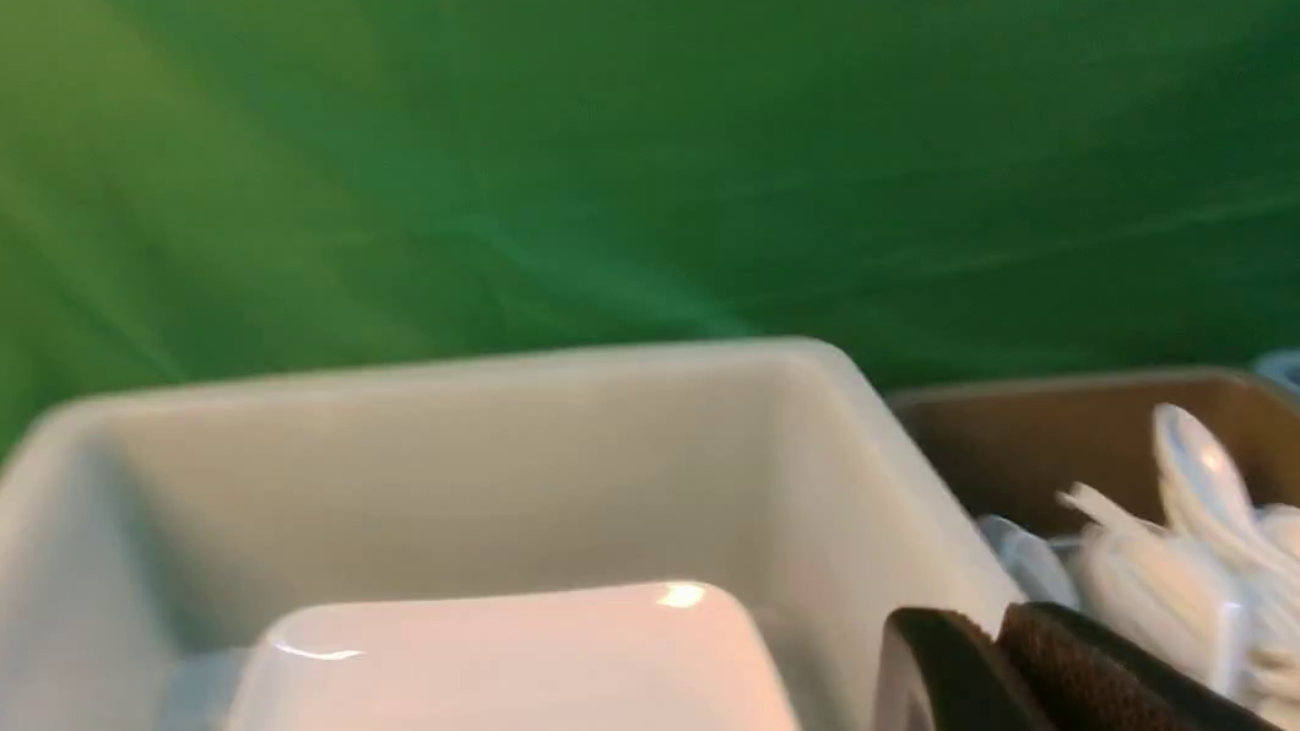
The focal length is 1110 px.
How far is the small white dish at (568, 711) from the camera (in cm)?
48.2
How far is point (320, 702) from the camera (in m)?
0.49
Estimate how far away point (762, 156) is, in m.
0.56
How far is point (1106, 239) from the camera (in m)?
0.60
